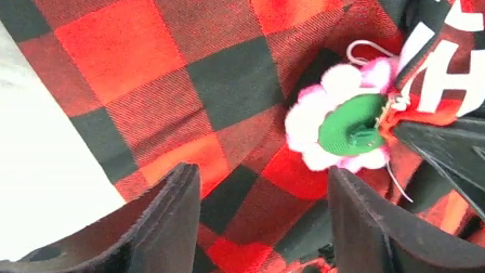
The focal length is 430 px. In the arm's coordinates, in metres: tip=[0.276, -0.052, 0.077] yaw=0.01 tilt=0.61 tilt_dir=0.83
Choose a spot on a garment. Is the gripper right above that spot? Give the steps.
Garment: pixel (177, 9)
Spot straight below the gripper: (211, 110)
Error right in the image ≈ -0.012 m
Error up in the image ≈ 0.047 m
Image right, in the arm's axes = (cos(yaw), sin(yaw)) = (cos(0.01), sin(0.01)) = (1.000, 0.010)
Image up, in the arm's axes = (-sin(yaw), cos(yaw)) = (-0.010, 1.000)
Move = error right * image right + error up * image up = -0.012 * (1.000, 0.010) + 0.047 * (-0.010, 1.000) = (-0.012, 0.047) m
Target = tip + move = (0.276, -0.052) + (-0.012, 0.047) = (0.264, -0.005) m
Distance to move = sqrt((-0.012)^2 + 0.047^2) = 0.049 m
Lined up (within 0.02 m)? 0.049 >= 0.02, so no
